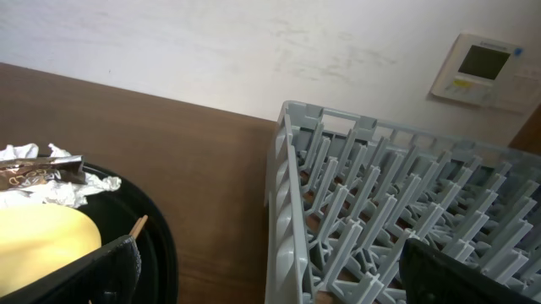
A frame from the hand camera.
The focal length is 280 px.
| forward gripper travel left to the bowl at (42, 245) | 10.7 cm |
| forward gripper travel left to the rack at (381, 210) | 16.3 cm |
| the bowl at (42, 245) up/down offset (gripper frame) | 10.1 cm down |
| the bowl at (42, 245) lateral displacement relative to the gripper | 19.6 cm left |
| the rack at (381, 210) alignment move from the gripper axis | 11.8 cm right, 10.4 cm down |
